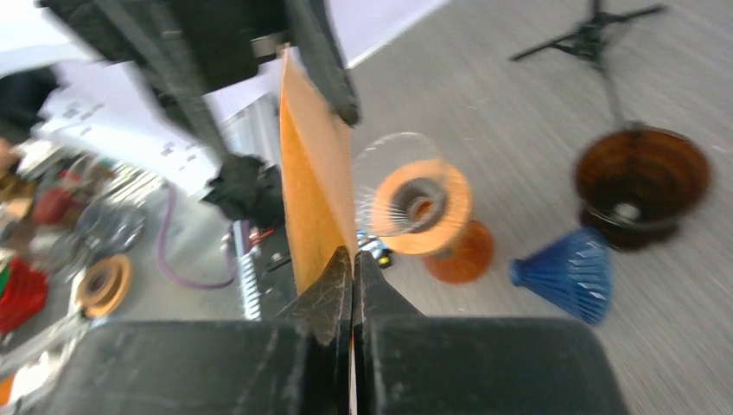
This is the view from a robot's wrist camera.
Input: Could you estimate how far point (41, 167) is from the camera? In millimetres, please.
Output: 1181 mm
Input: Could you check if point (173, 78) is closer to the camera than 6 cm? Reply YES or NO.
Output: NO
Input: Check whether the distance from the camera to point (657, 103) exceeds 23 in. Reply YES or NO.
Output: NO
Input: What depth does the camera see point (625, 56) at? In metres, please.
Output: 0.479 m
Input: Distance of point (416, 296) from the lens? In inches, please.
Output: 18.6 in
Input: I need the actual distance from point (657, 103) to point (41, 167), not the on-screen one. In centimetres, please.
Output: 156.1 cm
